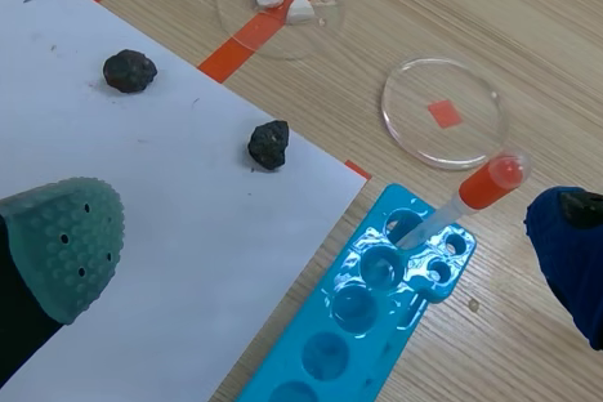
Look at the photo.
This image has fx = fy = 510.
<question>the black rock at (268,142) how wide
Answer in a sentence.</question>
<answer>The true width of the black rock at (268,142) is 0.022 m.</answer>
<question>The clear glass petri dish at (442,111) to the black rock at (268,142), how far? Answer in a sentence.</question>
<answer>The 3D distance between the clear glass petri dish at (442,111) and the black rock at (268,142) comes to 0.128 m.</answer>
